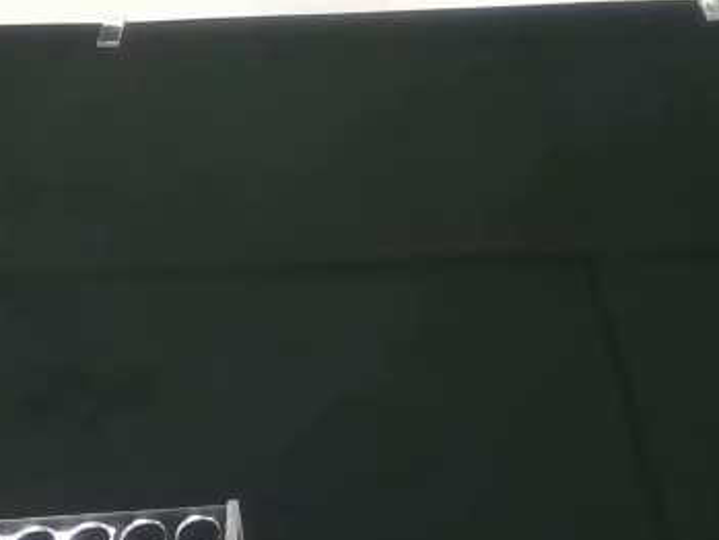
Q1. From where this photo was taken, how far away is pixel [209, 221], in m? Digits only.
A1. 0.855

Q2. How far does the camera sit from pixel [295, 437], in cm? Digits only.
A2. 69.3

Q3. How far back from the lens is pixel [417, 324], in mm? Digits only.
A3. 766

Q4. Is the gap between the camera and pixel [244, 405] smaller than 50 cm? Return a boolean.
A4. False

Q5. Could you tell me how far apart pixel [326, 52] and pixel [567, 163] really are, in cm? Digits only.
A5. 24.3

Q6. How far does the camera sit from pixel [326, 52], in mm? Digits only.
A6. 1033

